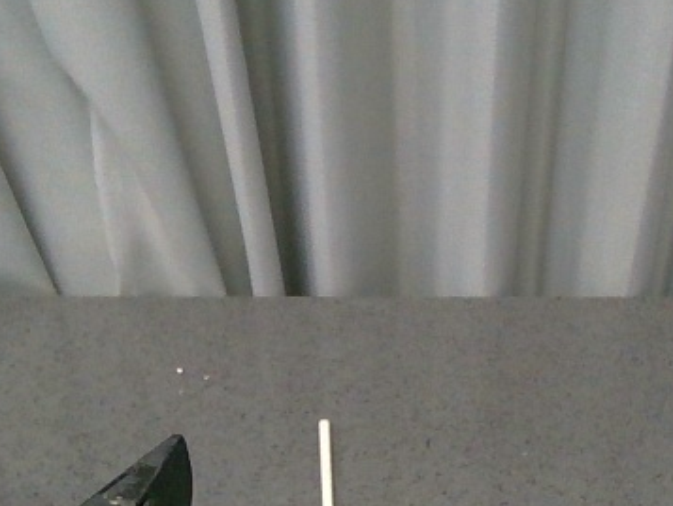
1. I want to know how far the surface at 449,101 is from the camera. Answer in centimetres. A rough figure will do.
63 cm
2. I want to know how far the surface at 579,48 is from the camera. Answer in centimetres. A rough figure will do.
62 cm
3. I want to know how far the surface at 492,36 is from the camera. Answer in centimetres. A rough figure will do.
58 cm
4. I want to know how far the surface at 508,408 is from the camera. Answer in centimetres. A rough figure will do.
54 cm
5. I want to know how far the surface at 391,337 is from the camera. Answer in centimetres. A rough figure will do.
63 cm
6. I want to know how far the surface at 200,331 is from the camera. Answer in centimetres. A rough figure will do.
66 cm
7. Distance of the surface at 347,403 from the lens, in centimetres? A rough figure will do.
56 cm
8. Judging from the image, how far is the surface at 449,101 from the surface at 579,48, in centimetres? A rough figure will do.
12 cm
